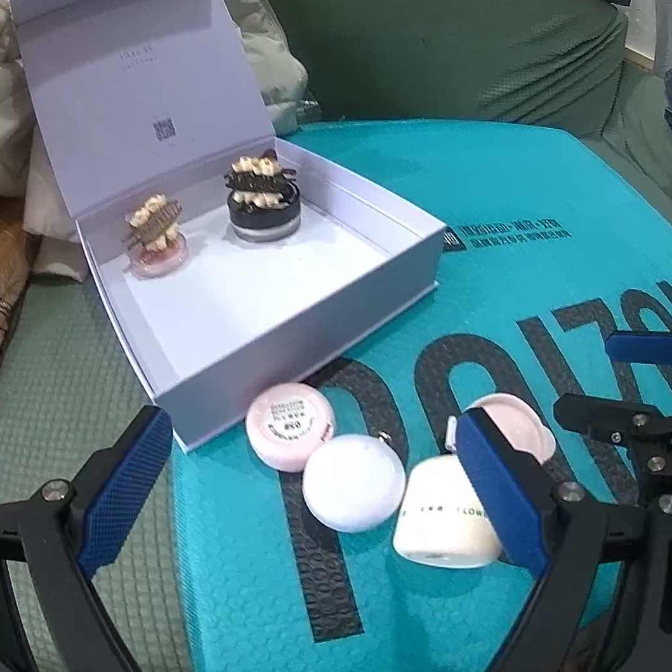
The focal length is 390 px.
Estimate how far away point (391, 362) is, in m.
0.26
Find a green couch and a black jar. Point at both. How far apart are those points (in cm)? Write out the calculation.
Green couch: pixel (423, 31), depth ≈ 49.9 cm
Black jar: pixel (263, 215), depth ≈ 32.3 cm
Gap across the image ≈ 41.7 cm
Depth gap = 49.9 − 32.3 = 17.6 cm
Total distance = √(gap across the image² + depth gap²) = √(41.7² + 17.6²) = 45.3 cm
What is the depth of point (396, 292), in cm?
26.4
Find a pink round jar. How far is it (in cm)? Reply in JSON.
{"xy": [292, 424], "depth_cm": 20.3}
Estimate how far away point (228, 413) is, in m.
0.22
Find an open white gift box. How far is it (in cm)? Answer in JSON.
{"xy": [391, 266], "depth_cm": 24.2}
